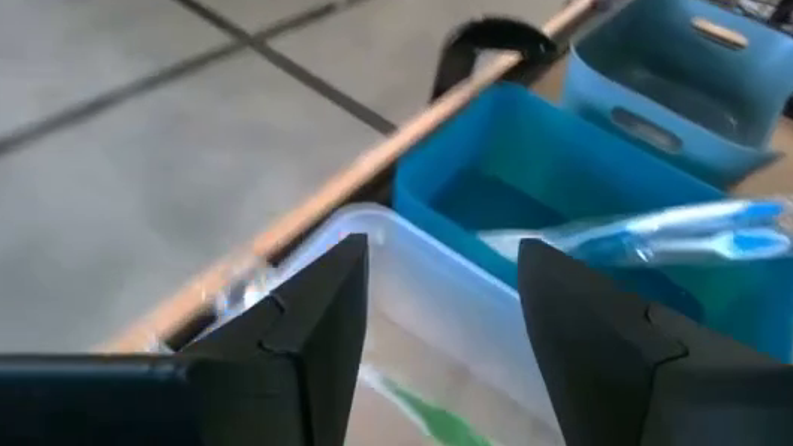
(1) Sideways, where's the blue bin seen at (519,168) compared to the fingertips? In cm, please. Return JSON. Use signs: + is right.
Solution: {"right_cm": 7.0}
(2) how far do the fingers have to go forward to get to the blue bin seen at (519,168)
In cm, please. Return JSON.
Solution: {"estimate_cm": 21.7}
